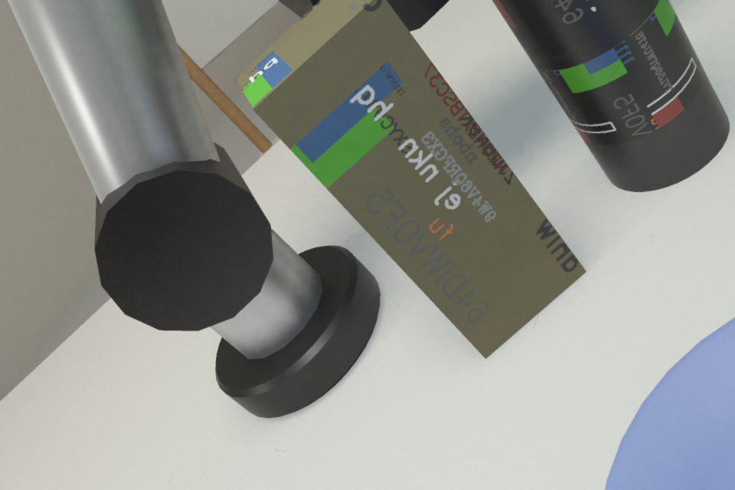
- From this vantage point, how far off is the box at <411, 166>?
A. 63 cm
B. 36 cm
- B
- I'm trying to figure out if the point at <414, 116> or the point at <531, 66> is closer to the camera. Which?
A. the point at <531, 66>
B. the point at <414, 116>
- B
- Tell me the distance from the viewpoint to the point at <191, 77>.
A. 32 cm
B. 138 cm
C. 66 cm
D. 289 cm
- B
- Check whether the distance from the camera to the point at <68, 159> exceeds 100 cm.
A. Yes
B. No
- A
- The point at <414, 116> is how far from the point at <133, 89>?
A. 11 cm
B. 17 cm
- B
